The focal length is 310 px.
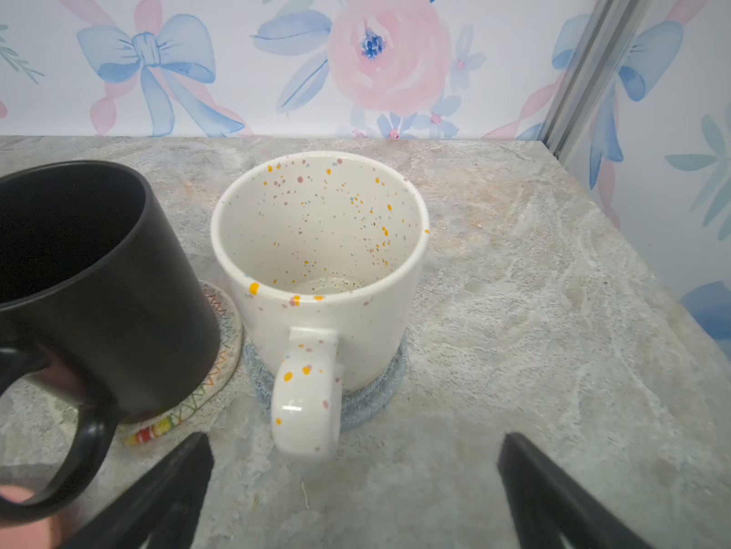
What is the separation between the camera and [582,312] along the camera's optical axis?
23.1 centimetres

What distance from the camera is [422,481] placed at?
0.516ft

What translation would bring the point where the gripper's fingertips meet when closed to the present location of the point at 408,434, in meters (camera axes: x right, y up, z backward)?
(0.025, -0.032, -0.076)

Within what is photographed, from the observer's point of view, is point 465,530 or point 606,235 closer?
point 465,530

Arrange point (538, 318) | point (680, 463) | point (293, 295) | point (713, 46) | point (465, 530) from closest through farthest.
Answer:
1. point (293, 295)
2. point (465, 530)
3. point (680, 463)
4. point (538, 318)
5. point (713, 46)

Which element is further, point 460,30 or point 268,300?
point 460,30

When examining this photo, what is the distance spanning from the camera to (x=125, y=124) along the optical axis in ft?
1.247

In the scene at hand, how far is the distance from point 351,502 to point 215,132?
1.356 ft

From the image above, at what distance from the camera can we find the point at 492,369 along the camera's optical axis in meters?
0.199

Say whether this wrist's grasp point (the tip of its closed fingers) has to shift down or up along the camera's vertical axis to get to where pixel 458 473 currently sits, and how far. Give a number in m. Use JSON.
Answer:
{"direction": "down", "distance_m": 0.046}

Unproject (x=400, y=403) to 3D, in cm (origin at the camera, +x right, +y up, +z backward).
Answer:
(2.0, -7.1, -18.2)

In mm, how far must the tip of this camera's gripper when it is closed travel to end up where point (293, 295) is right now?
50

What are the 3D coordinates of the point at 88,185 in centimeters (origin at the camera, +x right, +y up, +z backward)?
(-13.7, 4.1, -14.9)

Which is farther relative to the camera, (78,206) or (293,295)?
(78,206)

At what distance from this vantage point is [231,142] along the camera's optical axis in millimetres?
371

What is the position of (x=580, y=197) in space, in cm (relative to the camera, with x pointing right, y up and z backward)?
(22.6, 7.6, -32.8)

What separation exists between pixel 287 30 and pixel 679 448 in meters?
0.454

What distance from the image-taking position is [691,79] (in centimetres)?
28.5

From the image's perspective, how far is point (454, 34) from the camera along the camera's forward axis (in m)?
0.347

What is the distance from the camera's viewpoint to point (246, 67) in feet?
1.154

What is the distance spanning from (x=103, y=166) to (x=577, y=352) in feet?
0.955

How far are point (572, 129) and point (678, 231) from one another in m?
0.179

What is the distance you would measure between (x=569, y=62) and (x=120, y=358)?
0.505m

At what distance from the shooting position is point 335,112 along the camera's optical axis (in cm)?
39.0

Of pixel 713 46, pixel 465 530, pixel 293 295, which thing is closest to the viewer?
pixel 293 295

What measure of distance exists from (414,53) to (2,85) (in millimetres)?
472

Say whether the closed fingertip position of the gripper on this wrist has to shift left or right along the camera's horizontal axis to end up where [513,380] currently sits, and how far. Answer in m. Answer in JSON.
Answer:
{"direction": "right", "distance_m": 0.094}
